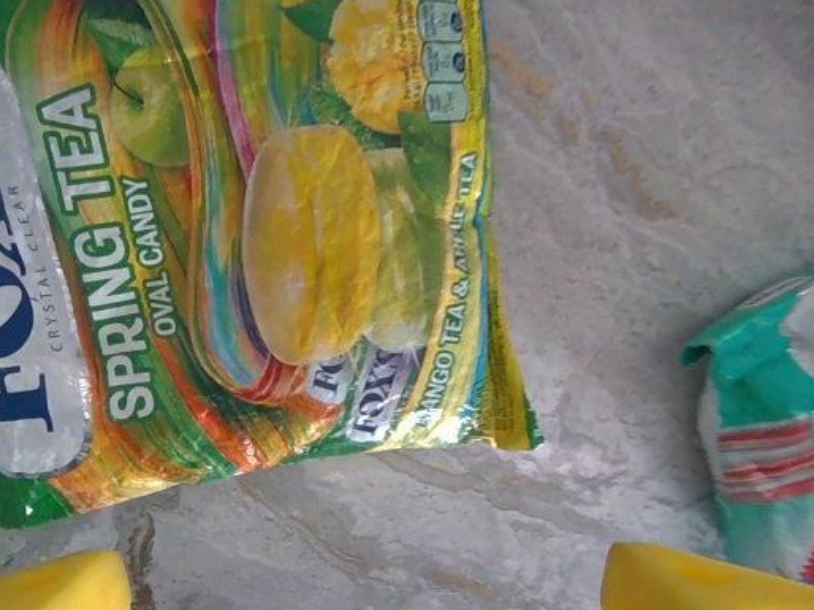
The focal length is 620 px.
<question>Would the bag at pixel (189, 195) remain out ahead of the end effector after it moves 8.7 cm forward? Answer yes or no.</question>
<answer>No</answer>
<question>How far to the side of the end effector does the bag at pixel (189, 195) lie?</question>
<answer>Left: 3.7 cm</answer>
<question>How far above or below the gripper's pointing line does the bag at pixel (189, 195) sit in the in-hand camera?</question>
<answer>Up: 4.3 cm</answer>
